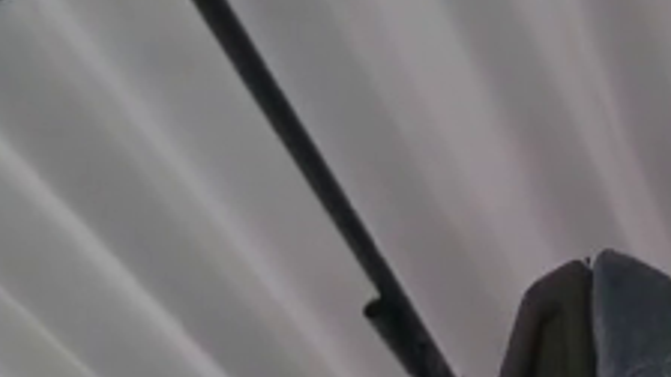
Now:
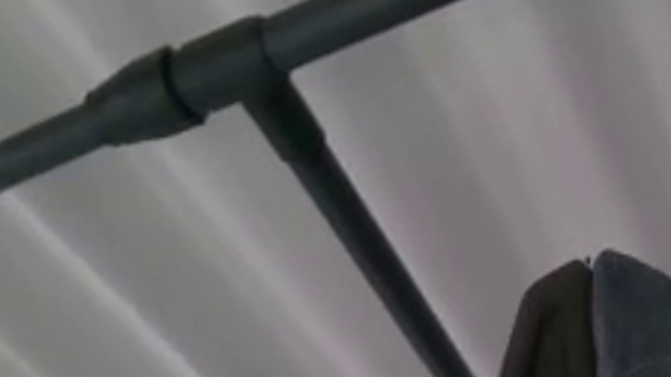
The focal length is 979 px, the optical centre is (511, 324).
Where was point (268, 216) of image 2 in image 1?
[208, 145]
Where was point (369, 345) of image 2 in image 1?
[301, 269]
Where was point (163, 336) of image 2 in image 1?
[118, 256]
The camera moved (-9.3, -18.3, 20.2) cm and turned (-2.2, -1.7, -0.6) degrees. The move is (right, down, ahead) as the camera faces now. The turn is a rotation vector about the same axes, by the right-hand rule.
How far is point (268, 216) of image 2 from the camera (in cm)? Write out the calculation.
In image 1: (208, 145)
Lens distortion: small
Without the rotation = (208, 145) rotated by (2.2, 1.7, 0.6) degrees = (239, 105)
Parallax in y = 105 - 216 = -111 px
Pixels from centre = 105 - 324 = -219 px
Depth = (focal length × move down - pixels from centre × move ahead) / parallax = (979 × (-18.3) - (-219) × 20.2) / (-111) = (-17915.7 - (-4423.8)) / (-111) = -13491.9 / (-111) = 121.5 cm
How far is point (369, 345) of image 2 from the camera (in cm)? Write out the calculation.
In image 1: (301, 269)
Lens distortion: small
Without the rotation = (301, 269) rotated by (2.2, 1.7, 0.6) degrees = (331, 230)
Parallax in y = 230 - 345 = -115 px
Pixels from centre = 230 - 324 = -94 px
Depth = (focal length × move down - pixels from centre × move ahead) / parallax = (979 × (-18.3) - (-94) × 20.2) / (-115) = (-17915.7 - (-1898.8)) / (-115) = -16016.9 / (-115) = 139.3 cm
